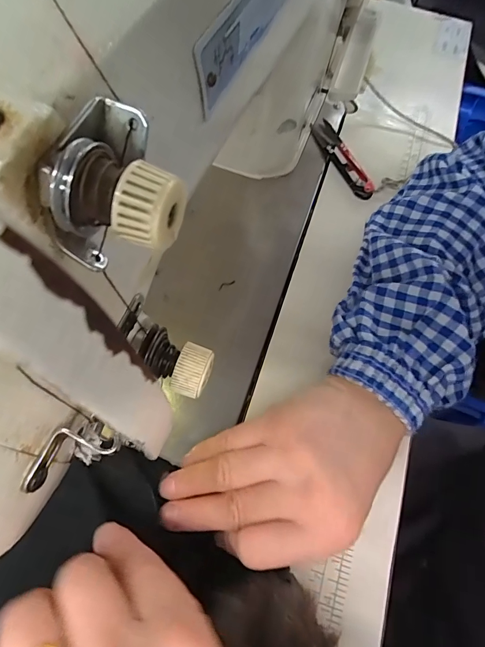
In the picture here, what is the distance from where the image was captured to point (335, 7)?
1.125ft

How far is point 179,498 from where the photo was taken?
0.230 metres

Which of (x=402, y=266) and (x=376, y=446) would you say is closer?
(x=376, y=446)

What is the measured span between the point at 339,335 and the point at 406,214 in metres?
0.110

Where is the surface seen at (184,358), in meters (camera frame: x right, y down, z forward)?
(-0.021, 0.013, 0.144)

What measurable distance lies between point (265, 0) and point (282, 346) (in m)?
0.201

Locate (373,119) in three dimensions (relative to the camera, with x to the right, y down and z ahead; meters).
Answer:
(0.137, -0.214, 0.407)

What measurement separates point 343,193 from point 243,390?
0.207 meters

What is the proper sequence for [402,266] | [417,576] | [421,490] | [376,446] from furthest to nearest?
[421,490] → [417,576] → [402,266] → [376,446]

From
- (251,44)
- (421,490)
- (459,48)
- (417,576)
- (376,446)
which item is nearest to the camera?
(251,44)

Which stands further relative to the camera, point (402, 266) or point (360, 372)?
point (402, 266)

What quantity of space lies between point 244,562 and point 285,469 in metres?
0.048

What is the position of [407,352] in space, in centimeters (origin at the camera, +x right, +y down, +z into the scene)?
(9.8, 1.7, 23.1)

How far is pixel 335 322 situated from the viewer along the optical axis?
0.823ft

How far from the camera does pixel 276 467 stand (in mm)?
198

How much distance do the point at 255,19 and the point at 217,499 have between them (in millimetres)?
220

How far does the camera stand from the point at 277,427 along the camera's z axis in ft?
0.665

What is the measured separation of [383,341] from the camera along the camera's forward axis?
23.7cm

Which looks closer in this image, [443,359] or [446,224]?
[443,359]

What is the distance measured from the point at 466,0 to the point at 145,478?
0.970 meters

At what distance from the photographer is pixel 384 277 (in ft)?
0.869

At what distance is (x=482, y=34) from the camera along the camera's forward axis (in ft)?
1.952

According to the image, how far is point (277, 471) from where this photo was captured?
0.198 m
